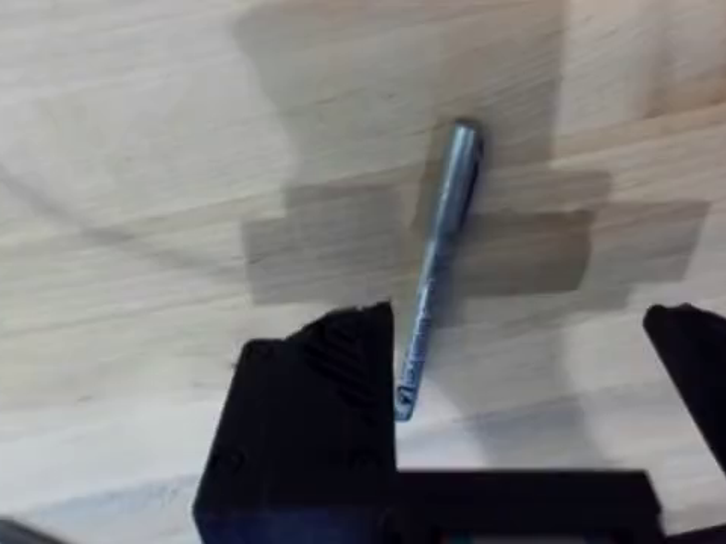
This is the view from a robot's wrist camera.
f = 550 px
I want the one farther from the camera, pixel (460, 318) or pixel (519, 160). Reply in plain English.

Out of pixel (460, 318) and pixel (519, 160), the one further from the camera is pixel (460, 318).

Looking from the camera, how much further away is pixel (186, 392) than pixel (73, 91)? Reply in plain English.

The extra depth of pixel (186, 392) over pixel (73, 91) is 2.8 inches.

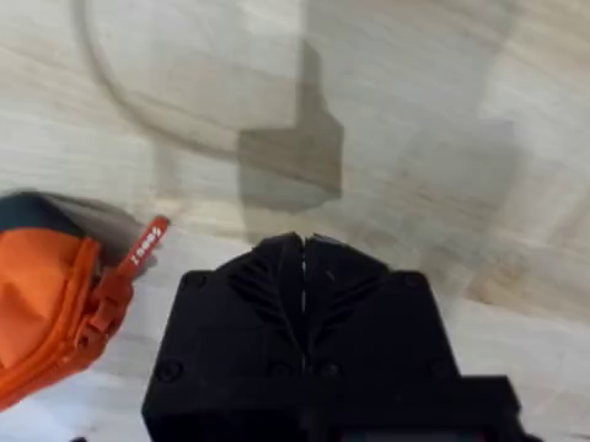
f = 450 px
I want the one farther from the camera, pixel (236, 36) or pixel (57, 213). Reply in plain English.

Out of pixel (236, 36) and pixel (57, 213), the one further from the camera is pixel (57, 213).

